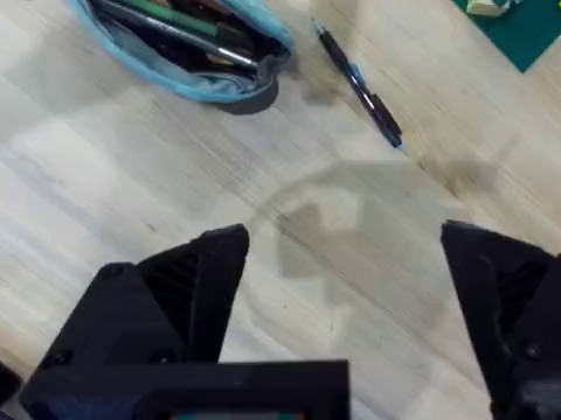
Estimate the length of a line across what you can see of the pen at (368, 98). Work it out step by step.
Physical size ≈ 14.1 cm
Edges: (314, 23), (401, 144)
Size in the image = √((401 − 314)² + (144 − 23)²) = 149 px
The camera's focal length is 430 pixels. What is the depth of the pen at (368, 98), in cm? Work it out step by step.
Distance from the camera = focal length × physical size / size in the image = 430 × 14.1 / 149 = 40.7 cm
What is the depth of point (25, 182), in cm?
40.4
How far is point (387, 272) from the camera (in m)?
0.431
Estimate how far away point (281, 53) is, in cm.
36.5
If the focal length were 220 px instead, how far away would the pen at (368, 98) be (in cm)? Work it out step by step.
Distance from the camera = focal length × physical size / size in the image = 220 × 14.1 / 149 = 20.8 cm
